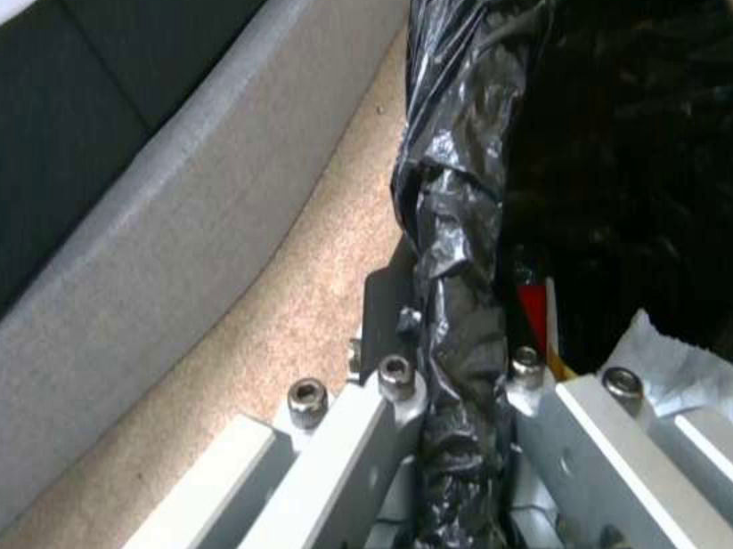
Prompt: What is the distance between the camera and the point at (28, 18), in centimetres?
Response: around 30.4 centimetres

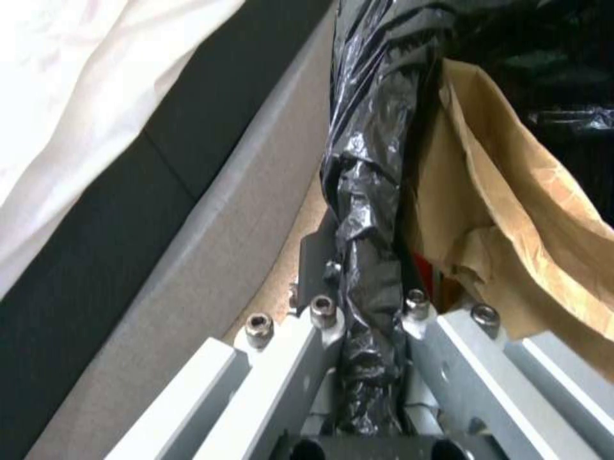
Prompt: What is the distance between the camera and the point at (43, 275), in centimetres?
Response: around 35.4 centimetres

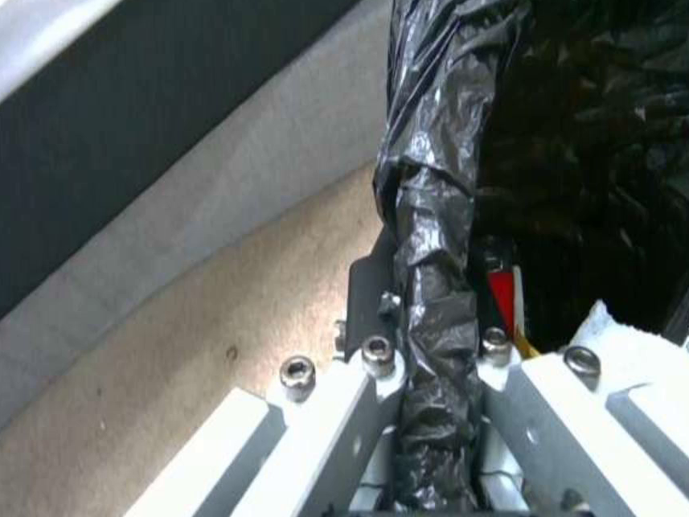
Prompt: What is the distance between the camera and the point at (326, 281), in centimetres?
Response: around 50.9 centimetres

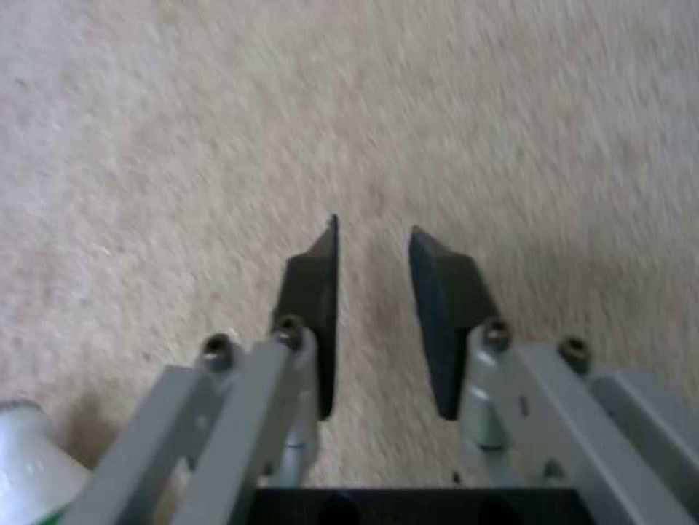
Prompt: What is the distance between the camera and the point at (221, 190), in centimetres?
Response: around 19.3 centimetres

